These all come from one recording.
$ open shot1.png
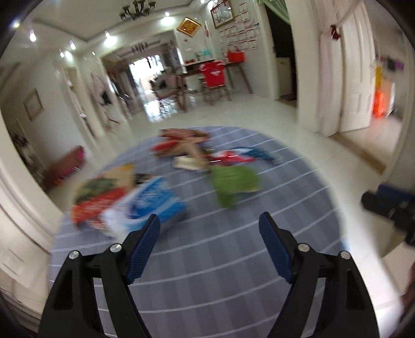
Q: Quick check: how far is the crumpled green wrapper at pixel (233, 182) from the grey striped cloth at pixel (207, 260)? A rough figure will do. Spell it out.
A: ten centimetres
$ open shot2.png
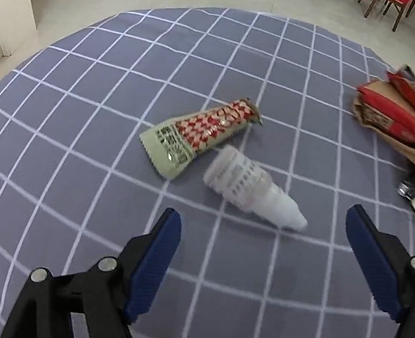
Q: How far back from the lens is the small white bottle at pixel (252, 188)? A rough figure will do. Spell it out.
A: thirteen centimetres
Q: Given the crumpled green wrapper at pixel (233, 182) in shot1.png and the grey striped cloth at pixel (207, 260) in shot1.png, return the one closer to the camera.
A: the grey striped cloth
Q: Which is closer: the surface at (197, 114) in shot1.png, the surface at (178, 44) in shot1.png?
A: the surface at (197, 114) in shot1.png
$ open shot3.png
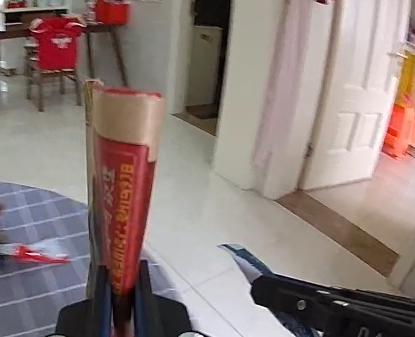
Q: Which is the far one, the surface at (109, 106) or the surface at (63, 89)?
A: the surface at (63, 89)
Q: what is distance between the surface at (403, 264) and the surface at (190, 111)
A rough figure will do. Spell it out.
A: two hundred twenty-three centimetres
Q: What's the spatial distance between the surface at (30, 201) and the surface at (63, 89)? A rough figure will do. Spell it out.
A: three hundred twenty-one centimetres
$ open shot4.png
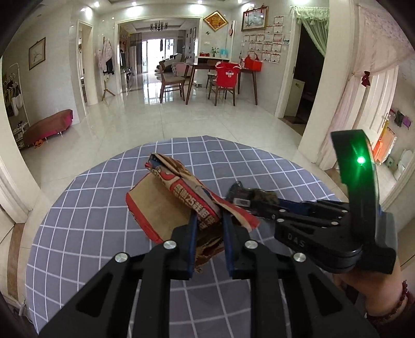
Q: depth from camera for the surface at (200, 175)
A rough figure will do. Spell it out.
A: twenty-six centimetres
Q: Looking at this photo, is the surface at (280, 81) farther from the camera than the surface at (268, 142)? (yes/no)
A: yes
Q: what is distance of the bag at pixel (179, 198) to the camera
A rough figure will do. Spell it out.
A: eleven centimetres
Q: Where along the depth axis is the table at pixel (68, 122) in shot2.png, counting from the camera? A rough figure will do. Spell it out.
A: sixteen centimetres
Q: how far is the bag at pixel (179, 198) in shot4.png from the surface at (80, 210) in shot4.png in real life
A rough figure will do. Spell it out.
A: nineteen centimetres
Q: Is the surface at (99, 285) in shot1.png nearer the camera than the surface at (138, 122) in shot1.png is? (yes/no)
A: yes
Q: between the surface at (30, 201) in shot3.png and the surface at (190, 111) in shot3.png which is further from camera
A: the surface at (190, 111) in shot3.png
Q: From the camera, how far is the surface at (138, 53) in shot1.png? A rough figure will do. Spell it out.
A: three hundred sixty-one centimetres
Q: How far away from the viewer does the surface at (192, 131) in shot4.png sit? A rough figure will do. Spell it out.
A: one hundred eighty-eight centimetres
